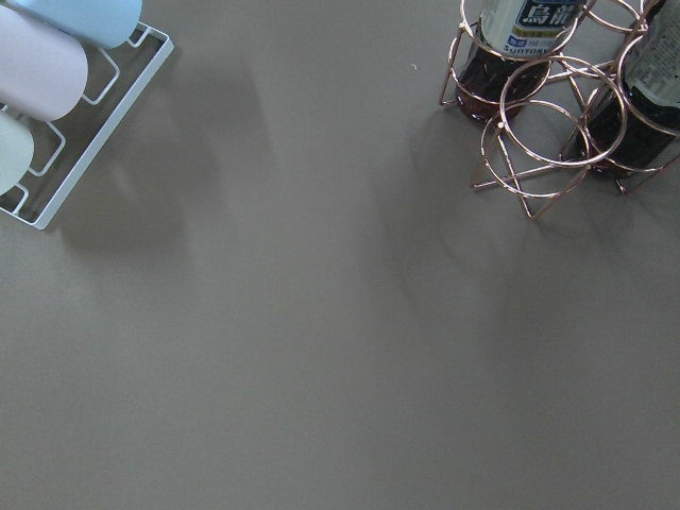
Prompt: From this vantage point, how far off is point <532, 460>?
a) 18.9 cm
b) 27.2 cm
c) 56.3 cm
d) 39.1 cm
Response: d

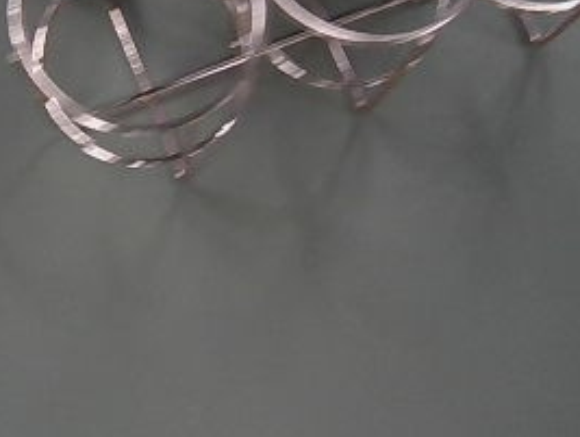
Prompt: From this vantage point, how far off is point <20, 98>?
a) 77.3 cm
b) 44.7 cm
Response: b

